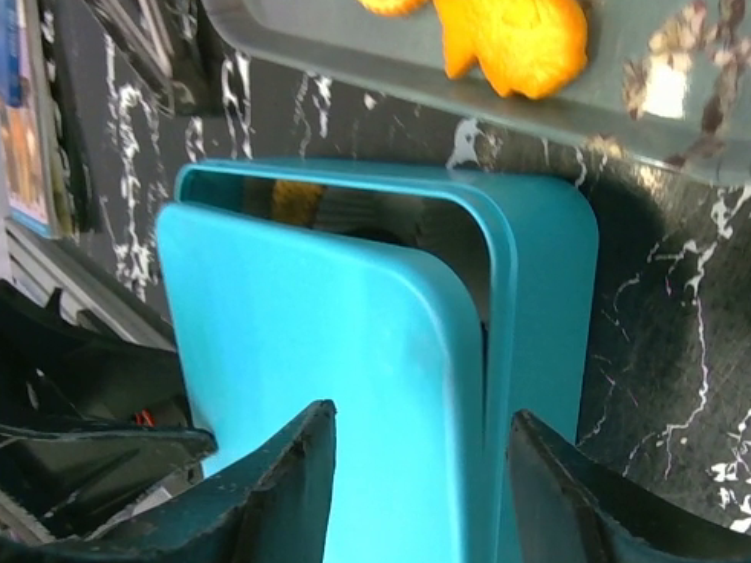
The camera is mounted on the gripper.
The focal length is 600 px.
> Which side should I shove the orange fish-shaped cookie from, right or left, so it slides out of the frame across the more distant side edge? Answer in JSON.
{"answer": "right"}
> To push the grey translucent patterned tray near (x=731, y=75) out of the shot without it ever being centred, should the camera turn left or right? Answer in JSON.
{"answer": "left"}
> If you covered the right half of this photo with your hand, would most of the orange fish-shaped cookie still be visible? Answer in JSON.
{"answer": "no"}
